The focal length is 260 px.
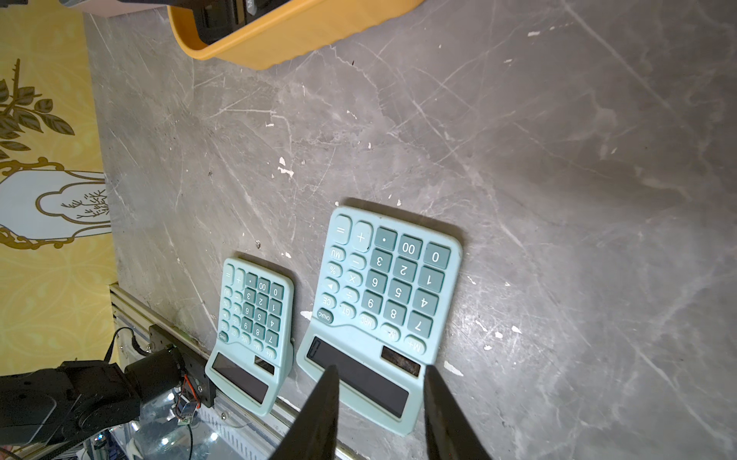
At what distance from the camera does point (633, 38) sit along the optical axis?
0.141 m

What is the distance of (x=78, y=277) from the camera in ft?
1.819

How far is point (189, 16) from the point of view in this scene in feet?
0.763

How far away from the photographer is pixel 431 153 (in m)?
0.201

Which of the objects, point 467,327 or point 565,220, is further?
point 467,327

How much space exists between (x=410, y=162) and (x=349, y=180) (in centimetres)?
6.0

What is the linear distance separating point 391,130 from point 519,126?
94 mm

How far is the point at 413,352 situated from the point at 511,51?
0.680 ft

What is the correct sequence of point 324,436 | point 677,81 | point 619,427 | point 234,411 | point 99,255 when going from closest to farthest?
point 324,436, point 677,81, point 619,427, point 234,411, point 99,255

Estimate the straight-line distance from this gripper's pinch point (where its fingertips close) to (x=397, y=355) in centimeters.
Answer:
12.4

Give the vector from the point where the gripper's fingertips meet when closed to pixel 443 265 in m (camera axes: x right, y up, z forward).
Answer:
(0.050, 0.027, 0.095)

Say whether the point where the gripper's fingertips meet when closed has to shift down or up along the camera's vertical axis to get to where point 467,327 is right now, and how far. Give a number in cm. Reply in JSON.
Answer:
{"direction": "down", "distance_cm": 2.0}

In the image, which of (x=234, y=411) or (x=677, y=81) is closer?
(x=677, y=81)

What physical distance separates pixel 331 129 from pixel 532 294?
20.8 centimetres

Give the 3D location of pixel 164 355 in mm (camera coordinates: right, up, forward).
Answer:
(-351, -192, 429)

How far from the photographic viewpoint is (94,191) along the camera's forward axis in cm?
55.2

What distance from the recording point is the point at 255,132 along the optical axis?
0.960ft

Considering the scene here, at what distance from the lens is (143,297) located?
20.18 inches

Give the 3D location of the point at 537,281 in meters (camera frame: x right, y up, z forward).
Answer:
(0.111, -0.032, 0.178)

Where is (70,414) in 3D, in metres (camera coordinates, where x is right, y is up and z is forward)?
(-0.366, -0.204, 0.310)

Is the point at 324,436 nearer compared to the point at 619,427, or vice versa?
the point at 324,436

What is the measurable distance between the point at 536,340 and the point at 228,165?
36.2 cm

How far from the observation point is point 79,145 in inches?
20.63

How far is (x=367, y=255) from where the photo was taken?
221mm

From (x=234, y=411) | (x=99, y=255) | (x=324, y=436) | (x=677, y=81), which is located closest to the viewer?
(x=324, y=436)

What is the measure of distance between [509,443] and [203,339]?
0.437 m

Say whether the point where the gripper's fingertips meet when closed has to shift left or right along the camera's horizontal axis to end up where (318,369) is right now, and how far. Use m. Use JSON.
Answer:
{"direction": "left", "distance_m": 0.051}
